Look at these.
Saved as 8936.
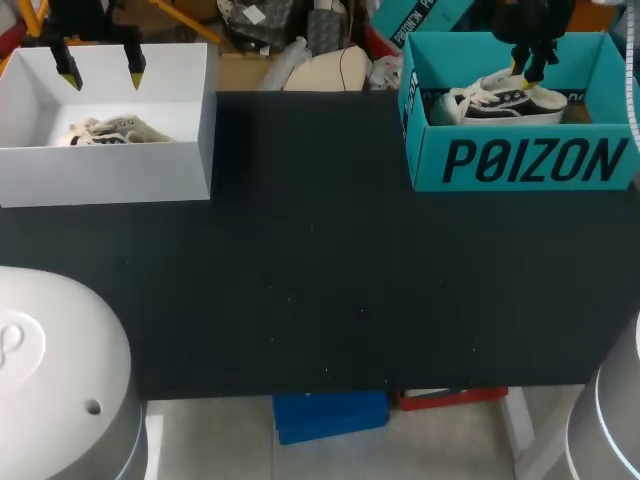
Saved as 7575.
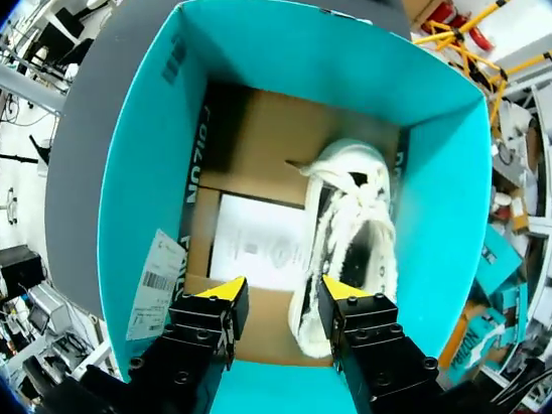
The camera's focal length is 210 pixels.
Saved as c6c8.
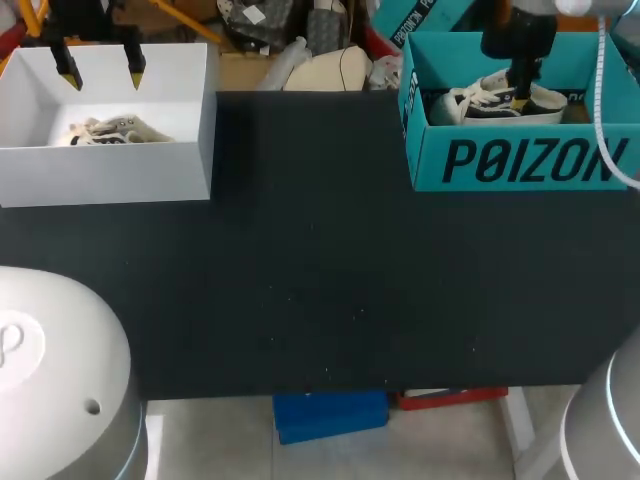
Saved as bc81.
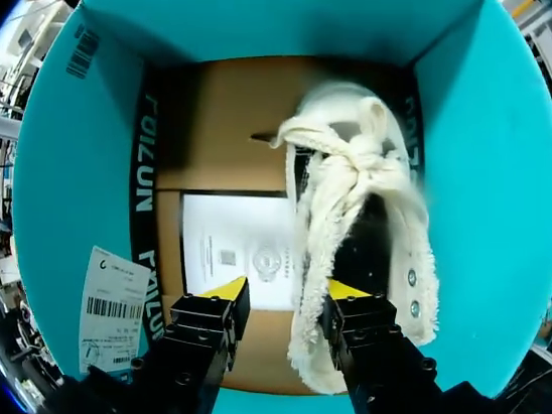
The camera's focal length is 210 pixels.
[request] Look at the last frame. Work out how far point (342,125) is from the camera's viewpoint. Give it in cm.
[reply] 11.6 cm
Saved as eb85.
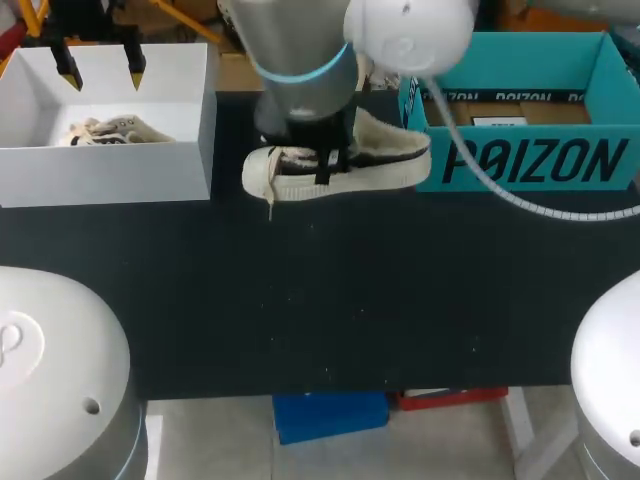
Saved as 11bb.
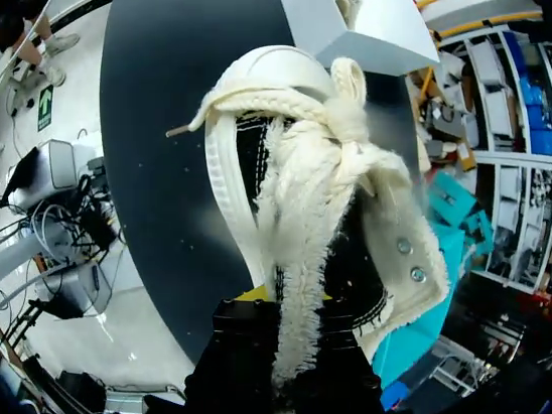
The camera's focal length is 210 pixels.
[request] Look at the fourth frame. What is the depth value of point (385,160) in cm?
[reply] 10.0 cm
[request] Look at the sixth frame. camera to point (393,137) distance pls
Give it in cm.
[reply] 42.9 cm
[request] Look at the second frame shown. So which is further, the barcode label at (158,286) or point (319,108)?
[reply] Point (319,108)
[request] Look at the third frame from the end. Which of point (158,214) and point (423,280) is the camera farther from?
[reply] Point (158,214)
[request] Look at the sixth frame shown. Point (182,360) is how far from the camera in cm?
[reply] 107.5 cm
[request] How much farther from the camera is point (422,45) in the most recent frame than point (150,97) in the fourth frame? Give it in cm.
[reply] 12.8 cm
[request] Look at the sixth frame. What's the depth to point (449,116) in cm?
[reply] 113.2 cm
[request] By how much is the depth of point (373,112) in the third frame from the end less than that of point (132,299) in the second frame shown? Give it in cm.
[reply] 3.3 cm
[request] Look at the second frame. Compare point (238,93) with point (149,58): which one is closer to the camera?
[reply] Point (149,58)
